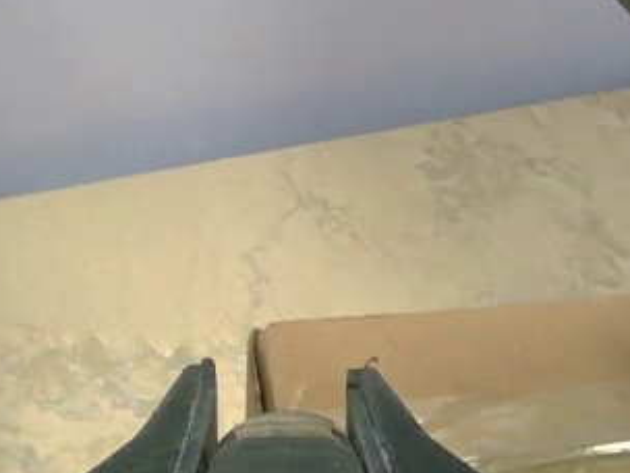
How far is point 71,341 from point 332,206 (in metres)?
0.201

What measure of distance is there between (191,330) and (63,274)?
9.5 cm

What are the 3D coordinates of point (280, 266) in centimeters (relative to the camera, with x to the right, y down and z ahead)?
(-2.2, 1.8, 56.0)

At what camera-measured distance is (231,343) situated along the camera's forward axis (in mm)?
505

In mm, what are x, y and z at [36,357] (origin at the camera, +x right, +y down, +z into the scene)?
(-153, 66, 491)

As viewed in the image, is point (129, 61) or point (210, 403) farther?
point (129, 61)

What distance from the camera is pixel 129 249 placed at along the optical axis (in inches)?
22.27

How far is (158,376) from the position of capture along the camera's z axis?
48.5 cm

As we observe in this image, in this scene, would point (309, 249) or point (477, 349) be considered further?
point (309, 249)

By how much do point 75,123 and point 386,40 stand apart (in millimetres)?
239

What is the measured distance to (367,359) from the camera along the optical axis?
24.2 centimetres

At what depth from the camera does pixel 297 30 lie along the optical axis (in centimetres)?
64.7

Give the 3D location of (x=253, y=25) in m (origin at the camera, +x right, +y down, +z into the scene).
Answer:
(-0.044, -0.149, 0.633)

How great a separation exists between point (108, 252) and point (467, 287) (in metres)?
0.224

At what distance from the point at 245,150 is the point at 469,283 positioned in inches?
8.68

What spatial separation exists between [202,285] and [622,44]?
452 millimetres

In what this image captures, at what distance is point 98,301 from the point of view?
20.77 inches

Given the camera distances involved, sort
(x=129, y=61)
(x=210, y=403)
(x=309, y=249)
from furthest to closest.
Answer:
1. (x=129, y=61)
2. (x=309, y=249)
3. (x=210, y=403)

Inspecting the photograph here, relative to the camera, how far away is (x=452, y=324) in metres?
0.254

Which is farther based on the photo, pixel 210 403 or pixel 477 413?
pixel 477 413

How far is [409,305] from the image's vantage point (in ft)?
1.764

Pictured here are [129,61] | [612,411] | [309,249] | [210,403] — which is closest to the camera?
[210,403]

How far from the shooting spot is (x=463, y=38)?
70.8cm
